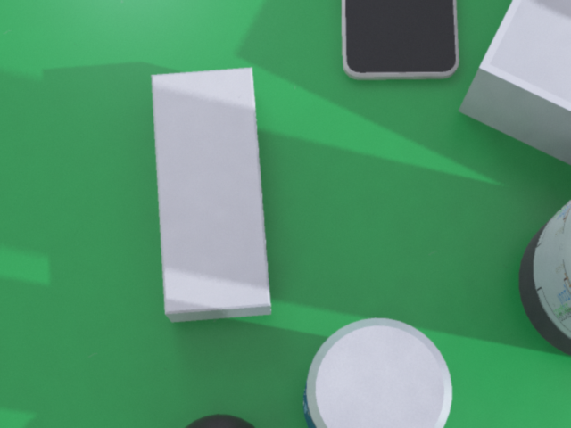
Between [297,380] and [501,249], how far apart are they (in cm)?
13.9

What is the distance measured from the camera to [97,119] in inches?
26.14

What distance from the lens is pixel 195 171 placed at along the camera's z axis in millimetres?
618

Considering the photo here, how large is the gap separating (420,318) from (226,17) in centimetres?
21.3

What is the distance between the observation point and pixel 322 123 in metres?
0.663

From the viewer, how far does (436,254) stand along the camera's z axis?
2.120 ft

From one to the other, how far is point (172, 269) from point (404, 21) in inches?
8.02

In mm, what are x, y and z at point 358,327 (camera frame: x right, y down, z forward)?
(33, 52, 516)

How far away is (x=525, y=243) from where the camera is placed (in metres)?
0.647

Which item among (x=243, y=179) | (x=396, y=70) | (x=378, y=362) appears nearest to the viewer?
(x=378, y=362)

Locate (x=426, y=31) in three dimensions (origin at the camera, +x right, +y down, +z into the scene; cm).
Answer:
(8.3, -10.7, 66.6)

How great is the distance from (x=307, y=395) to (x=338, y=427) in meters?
0.020

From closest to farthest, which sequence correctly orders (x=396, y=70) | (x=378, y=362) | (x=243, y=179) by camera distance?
(x=378, y=362), (x=243, y=179), (x=396, y=70)

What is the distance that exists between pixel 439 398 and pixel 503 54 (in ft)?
0.808

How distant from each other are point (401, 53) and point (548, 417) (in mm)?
224

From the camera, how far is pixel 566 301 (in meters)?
0.556

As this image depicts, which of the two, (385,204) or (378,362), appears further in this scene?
(385,204)

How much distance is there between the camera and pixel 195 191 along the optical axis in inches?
24.23

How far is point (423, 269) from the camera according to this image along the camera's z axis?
64.4cm

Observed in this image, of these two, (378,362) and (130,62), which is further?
(130,62)

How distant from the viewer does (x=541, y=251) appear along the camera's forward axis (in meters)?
0.588

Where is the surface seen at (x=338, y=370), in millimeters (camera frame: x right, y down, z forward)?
(24, 71, 511)
